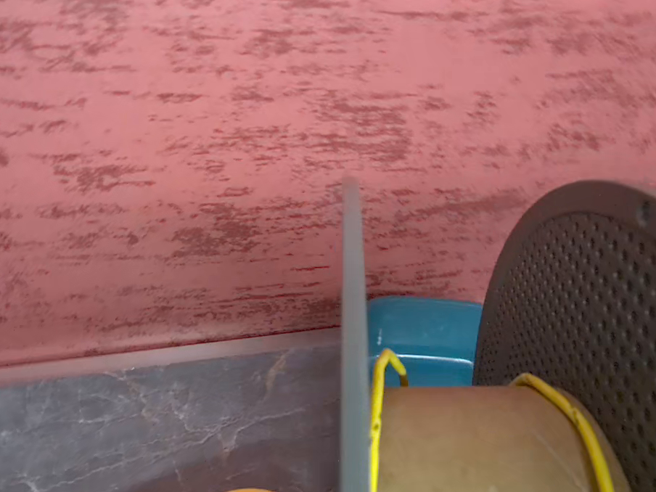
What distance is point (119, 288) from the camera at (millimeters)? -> Its depth is about 428 millimeters.
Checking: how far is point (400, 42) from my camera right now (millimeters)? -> Roughly 337 millimeters.
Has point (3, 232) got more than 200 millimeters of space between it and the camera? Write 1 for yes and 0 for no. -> 1
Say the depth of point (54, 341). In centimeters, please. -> I'd say 45 centimeters.
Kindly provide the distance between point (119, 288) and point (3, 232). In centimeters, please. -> About 9 centimeters, straight-line.
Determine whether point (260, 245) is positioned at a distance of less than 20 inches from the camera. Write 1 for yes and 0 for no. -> 1
